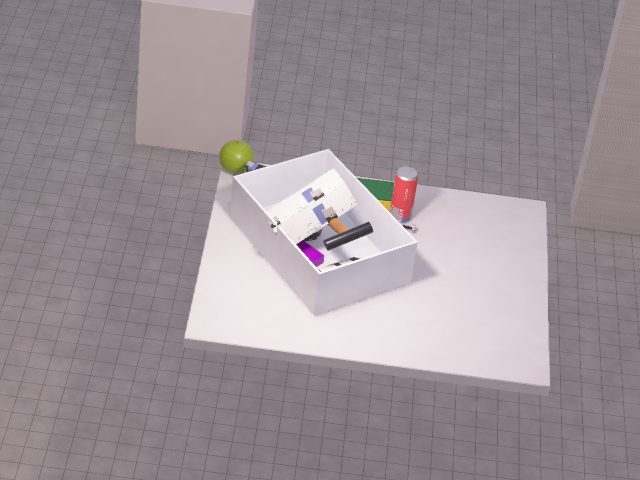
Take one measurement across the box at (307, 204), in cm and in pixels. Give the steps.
Physical size ≈ 9.5 cm
Edge pixels: (299, 191), (321, 226)
Apparent size = √((321 - 299)² + (226 - 191)²) = 41 px
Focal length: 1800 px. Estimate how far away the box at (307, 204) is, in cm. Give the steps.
Distance from the camera = focal length × physical size / apparent size = 1800 × 9.5 / 41 = 417.1 cm
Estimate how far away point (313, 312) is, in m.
3.971
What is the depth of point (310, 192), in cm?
404.7
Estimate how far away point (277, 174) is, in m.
4.204
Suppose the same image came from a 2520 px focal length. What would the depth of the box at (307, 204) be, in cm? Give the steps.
Distance from the camera = focal length × physical size / apparent size = 2520 × 9.5 / 41 = 583.9 cm
